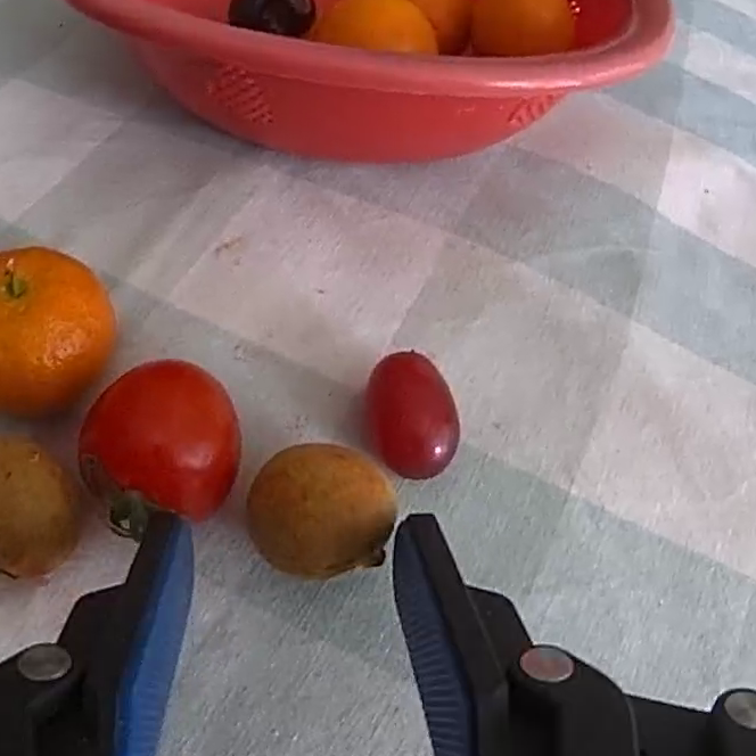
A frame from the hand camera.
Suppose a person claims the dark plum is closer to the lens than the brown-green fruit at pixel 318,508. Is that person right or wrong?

wrong

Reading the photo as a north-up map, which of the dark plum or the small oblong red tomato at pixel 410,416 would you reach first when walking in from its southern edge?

the small oblong red tomato

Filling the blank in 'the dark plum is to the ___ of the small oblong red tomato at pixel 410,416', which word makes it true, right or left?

left

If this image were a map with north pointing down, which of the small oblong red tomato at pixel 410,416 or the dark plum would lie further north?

the small oblong red tomato

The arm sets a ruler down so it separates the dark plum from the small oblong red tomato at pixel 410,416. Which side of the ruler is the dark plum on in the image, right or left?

left

